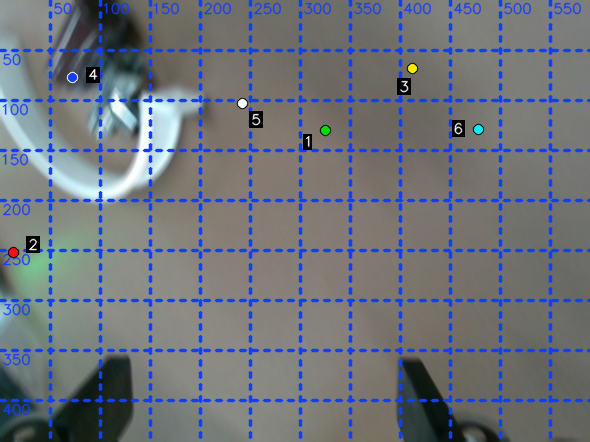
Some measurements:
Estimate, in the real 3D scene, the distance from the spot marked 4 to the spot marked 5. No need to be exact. Approx. 108 mm
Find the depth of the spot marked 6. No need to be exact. Approx. 191 mm
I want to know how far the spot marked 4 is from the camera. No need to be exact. Approx. 266 mm
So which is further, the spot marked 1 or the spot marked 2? The spot marked 2
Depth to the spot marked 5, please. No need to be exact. Approx. 244 mm
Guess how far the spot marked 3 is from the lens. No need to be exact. Approx. 193 mm
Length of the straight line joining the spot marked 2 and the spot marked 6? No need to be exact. Approx. 467 mm
